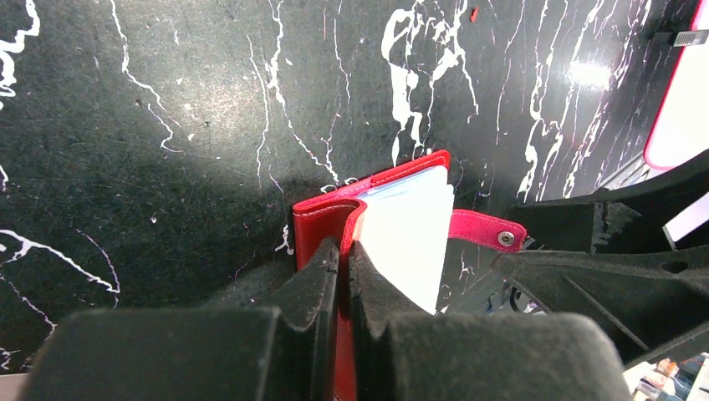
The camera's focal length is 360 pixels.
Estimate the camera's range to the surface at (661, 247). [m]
approx. 0.218 m

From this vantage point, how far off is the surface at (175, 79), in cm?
approx. 10.3 cm

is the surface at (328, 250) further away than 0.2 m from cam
no

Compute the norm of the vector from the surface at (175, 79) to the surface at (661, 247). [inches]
approx. 10.8 in

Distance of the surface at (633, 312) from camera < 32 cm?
yes

